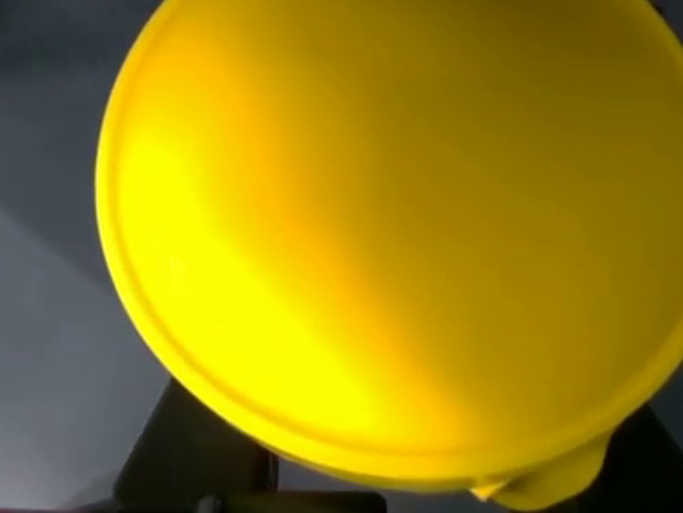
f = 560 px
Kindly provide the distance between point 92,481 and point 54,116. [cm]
20.1
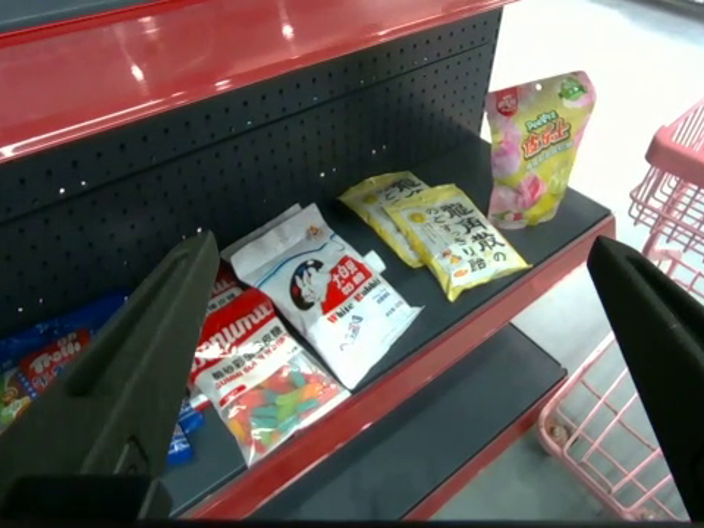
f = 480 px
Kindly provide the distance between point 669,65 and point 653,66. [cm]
9.9
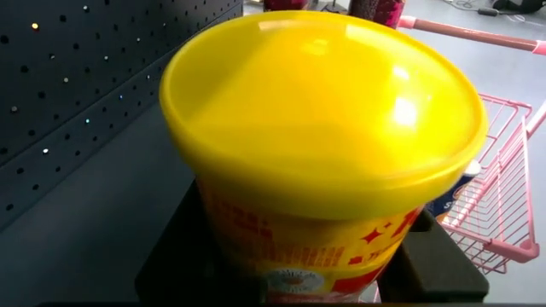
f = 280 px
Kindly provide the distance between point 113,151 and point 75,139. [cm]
4.1
